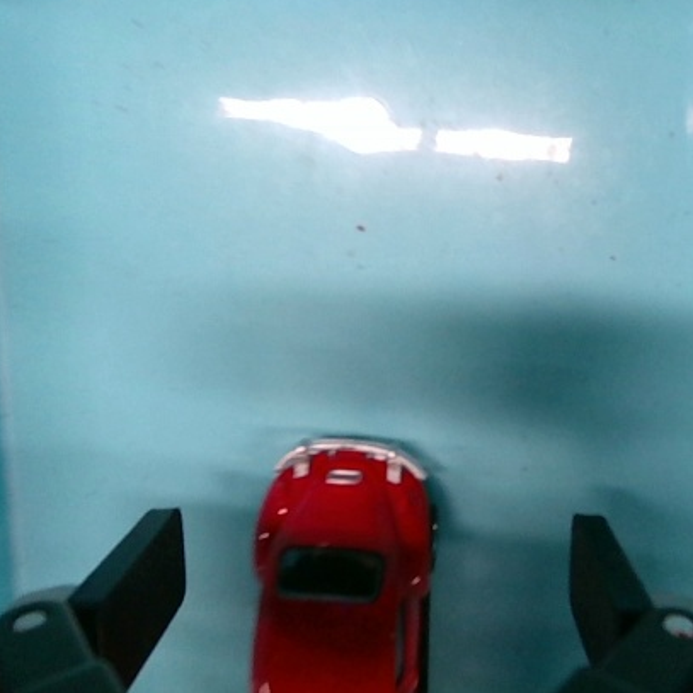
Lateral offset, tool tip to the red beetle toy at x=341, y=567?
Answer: left by 0.009 m
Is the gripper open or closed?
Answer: Open
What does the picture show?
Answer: A red toy car sits on a shiny light-blue surface between the two black fingers of a gripper.
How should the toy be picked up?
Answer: Center the gripper over the car and close the fingers gently on its sides.
